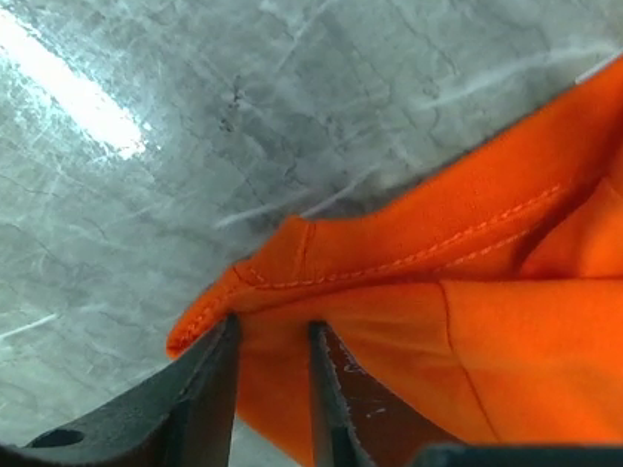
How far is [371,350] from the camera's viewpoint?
0.499 ft

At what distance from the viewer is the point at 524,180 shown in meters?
0.143

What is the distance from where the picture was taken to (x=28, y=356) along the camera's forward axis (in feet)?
0.493

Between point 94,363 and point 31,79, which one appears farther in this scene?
point 94,363

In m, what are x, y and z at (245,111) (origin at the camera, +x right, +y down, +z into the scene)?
(-0.015, -0.027, 0.133)

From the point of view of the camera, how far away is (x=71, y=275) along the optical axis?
143 millimetres

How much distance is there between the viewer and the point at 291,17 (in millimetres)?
126

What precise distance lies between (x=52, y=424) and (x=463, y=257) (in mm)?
122

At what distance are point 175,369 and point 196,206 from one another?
0.048 m

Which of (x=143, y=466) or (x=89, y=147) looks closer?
(x=143, y=466)

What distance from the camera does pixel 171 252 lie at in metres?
0.143

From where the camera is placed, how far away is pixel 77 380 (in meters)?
0.155

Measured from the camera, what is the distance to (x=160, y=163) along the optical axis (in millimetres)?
135

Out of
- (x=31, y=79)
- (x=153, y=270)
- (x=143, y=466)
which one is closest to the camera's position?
(x=143, y=466)

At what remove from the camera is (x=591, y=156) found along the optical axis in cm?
14.1

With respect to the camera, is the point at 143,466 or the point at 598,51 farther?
the point at 598,51

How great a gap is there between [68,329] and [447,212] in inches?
3.98

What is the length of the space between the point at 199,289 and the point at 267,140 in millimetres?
43

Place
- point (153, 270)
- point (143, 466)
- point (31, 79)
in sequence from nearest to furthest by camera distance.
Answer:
1. point (143, 466)
2. point (31, 79)
3. point (153, 270)

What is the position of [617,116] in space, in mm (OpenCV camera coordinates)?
(72, -27, 138)

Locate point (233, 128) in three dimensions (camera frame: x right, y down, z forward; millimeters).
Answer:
(-18, -24, 134)

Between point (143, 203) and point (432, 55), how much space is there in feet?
0.246

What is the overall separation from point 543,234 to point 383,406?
80mm
